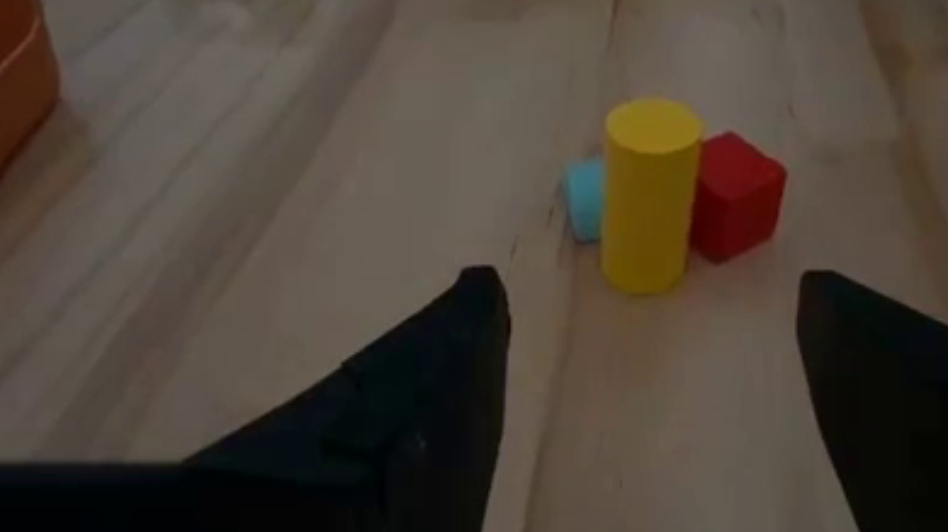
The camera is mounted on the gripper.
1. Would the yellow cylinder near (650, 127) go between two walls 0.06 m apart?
yes
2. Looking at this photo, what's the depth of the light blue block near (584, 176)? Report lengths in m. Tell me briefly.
Roughly 0.281 m from the viewpoint.
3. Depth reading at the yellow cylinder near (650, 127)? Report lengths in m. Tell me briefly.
0.233 m.
